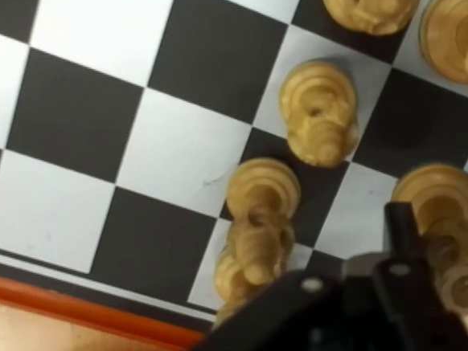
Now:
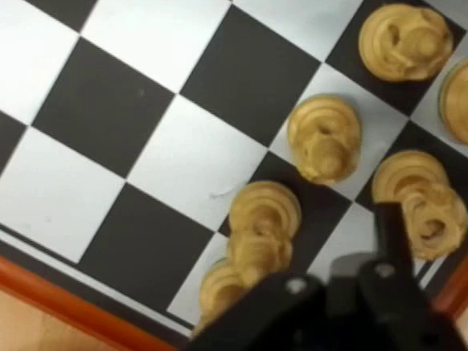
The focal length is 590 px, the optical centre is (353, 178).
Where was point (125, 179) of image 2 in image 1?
[114, 184]
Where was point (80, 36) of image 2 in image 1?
[30, 47]
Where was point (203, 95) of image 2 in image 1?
[173, 84]
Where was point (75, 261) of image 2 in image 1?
[85, 271]
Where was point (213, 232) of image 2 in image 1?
[215, 218]
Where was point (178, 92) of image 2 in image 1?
[146, 85]
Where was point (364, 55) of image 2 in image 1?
[331, 8]
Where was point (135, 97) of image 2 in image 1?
[104, 100]
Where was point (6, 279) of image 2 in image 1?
[24, 300]
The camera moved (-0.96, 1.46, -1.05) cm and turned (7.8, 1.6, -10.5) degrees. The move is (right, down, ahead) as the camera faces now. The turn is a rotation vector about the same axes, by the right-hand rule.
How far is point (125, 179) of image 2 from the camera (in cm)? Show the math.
In image 1: (114, 184)
Lens distortion: small
With the camera's turn undone = (114, 184) rotated by (-7.8, -1.6, 10.5) degrees = (89, 219)
Shift in y = 219 - 179 = 40 px
Pixels from centre = 219 - 178 = 41 px
Depth = (focal length * move down - pixels from centre * move ahead) / shift = (590 * 1.46 - 41 * (-1.05)) / 40 = (861.4 - (-43.05)) / 40 = 904.45 / 40 = 22.6 cm
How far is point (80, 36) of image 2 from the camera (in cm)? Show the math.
In image 1: (30, 47)
Lens distortion: small
With the camera's turn undone = (30, 47) rotated by (-7.8, -1.6, 10.5) degrees = (39, 71)
Shift in x = 39 - 80 = -41 px
Pixels from centre = 39 - 353 = -314 px
Depth = (focal length * move right - pixels from centre * move ahead) / shift = (590 * (-0.96) - (-314) * (-1.05)) / (-41) = (-566.4 - 329.7) / (-41) = -896.1 / (-41) = 21.9 cm
